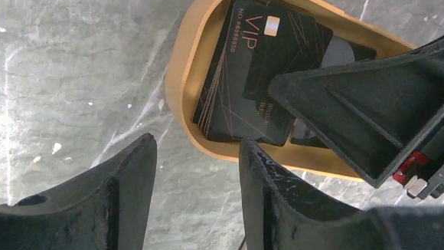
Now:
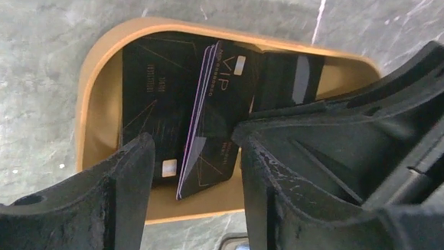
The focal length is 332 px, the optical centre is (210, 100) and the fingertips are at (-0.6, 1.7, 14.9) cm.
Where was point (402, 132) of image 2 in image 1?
out of view
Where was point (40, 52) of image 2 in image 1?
out of view
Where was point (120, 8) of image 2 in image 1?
out of view
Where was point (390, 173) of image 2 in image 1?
[434, 113]
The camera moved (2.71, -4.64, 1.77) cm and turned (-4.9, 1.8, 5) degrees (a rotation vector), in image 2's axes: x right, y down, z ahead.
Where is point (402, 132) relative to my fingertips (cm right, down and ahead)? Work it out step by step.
In image 1: out of view, so can't triangulate
Estimated depth ≈ 15.0 cm
Right of the camera = (x - centre x) × depth / focal length = (402 - 210) × 15.0 / 332 = 8.7 cm
Down from the camera = (y - centre y) × depth / focal length = (132 - 100) × 15.0 / 332 = 1.4 cm
From the fingertips = (right, down, depth) - fingertips = (8.7, 1.4, 15.0) - (-0.6, 1.7, 14.9) = (9.3, -0.3, 0.1) cm
Would closing now pinch that exact spot? no
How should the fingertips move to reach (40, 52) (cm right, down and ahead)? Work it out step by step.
In image 1: out of view, so can't triangulate
Estimated depth ≈ 16.2 cm
Right of the camera = (x - centre x) × depth / focal length = (40 - 210) × 16.2 / 332 = -8.3 cm
Down from the camera = (y - centre y) × depth / focal length = (52 - 100) × 16.2 / 332 = -2.3 cm
From the fingertips = (right, down, depth) - fingertips = (-8.3, -2.3, 16.2) - (-0.6, 1.7, 14.9) = (-7.7, -4.0, 1.3) cm
Would closing now pinch that exact spot? no
